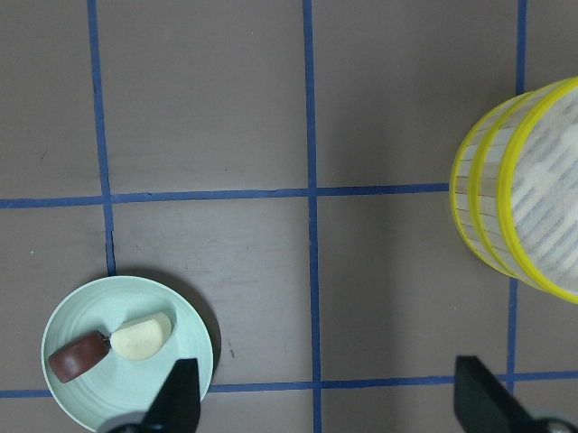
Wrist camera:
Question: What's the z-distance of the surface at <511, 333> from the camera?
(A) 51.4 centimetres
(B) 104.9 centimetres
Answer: (A)

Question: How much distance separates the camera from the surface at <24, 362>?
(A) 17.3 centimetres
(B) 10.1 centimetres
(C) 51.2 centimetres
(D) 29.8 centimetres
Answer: (C)

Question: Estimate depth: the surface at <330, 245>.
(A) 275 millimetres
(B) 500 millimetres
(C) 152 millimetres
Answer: (B)

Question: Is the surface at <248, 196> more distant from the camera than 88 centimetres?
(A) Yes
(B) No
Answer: (B)

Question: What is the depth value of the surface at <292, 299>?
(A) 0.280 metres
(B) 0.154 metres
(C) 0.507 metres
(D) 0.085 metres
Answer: (C)

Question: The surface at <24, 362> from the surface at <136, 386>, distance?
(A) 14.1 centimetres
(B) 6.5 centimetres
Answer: (A)

